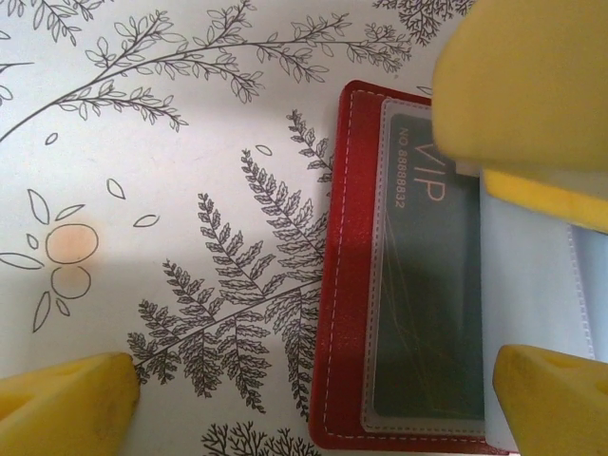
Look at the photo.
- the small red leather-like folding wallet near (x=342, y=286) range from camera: 4 in.
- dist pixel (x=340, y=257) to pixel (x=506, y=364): 2 in.
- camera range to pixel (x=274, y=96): 4 in.
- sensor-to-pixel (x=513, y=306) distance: 4 in.
